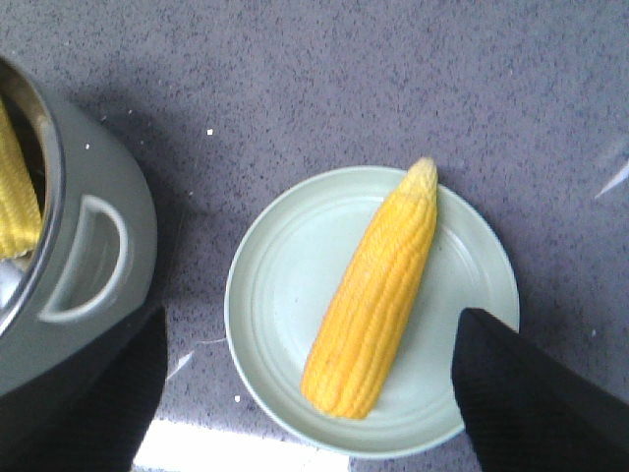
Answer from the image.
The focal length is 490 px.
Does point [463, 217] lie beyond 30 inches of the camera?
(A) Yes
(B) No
(B)
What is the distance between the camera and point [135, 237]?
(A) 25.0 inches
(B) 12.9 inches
(B)
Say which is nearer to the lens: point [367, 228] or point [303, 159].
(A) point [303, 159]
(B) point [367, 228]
(B)
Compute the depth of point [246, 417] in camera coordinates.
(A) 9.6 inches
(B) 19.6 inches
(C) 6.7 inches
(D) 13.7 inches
(D)
